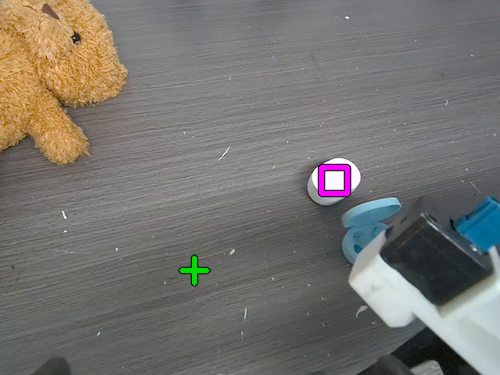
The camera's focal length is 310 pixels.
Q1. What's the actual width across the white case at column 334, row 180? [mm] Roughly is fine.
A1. 43 mm

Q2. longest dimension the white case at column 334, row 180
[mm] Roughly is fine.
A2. 63 mm

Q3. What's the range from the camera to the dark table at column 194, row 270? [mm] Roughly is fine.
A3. 308 mm

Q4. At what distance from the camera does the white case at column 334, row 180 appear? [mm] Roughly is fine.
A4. 341 mm

